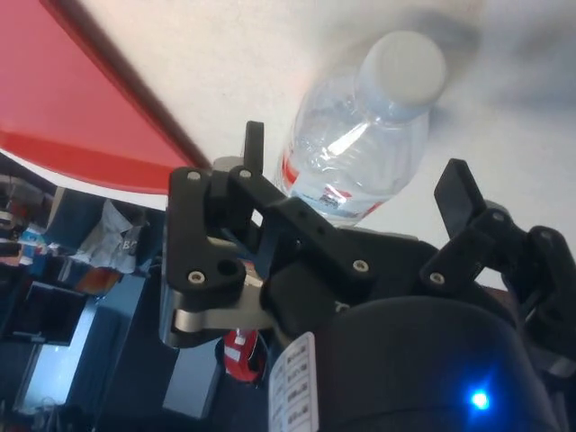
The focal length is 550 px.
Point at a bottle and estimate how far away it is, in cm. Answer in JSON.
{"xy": [369, 135], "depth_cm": 23.9}
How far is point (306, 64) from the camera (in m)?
0.28
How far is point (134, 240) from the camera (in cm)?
212.6
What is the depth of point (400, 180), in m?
0.26
